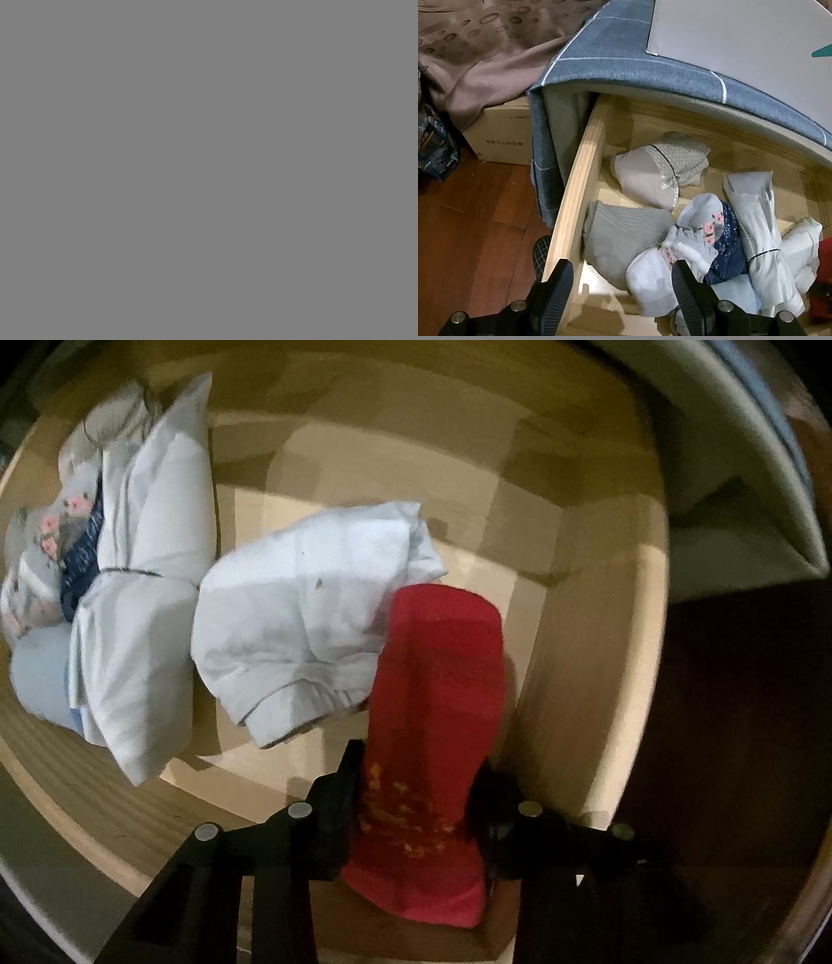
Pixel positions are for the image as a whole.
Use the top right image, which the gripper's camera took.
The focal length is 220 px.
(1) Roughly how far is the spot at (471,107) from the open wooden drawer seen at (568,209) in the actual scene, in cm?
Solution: 45.6
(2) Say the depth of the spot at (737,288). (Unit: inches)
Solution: 6.2
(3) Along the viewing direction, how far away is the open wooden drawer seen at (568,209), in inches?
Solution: 6.0
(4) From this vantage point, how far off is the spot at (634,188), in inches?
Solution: 8.7
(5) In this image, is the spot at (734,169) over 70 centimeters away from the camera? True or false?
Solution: False.
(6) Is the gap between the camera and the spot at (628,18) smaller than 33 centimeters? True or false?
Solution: True.
